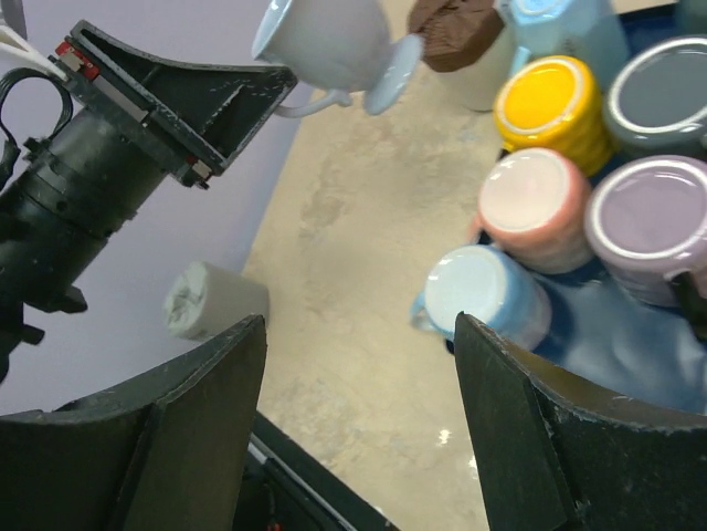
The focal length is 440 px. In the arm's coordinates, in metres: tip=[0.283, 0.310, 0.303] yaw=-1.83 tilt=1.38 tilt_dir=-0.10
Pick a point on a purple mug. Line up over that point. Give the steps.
Purple mug: at (652, 221)
Going straight down, the gripper lands at: (592, 412)
Error right in the image ≈ 0.082 m
Error up in the image ≈ 0.100 m
Image right, in the arm's axes = (cos(yaw), sin(yaw)) = (cos(-1.83), sin(-1.83)) = (-0.256, -0.967)
Image up, in the arm's axes = (-sin(yaw), cos(yaw)) = (0.967, -0.256)
Move = error right * image right + error up * image up = 0.082 * (-0.256, -0.967) + 0.100 * (0.967, -0.256) = (0.076, -0.105) m
Target = tip + move = (0.283, 0.310) + (0.076, -0.105) = (0.359, 0.205) m
Length of the move = sqrt(0.076^2 + (-0.105)^2) = 0.130 m
Lined up already (within 0.02 m)? 0.130 >= 0.02, so no
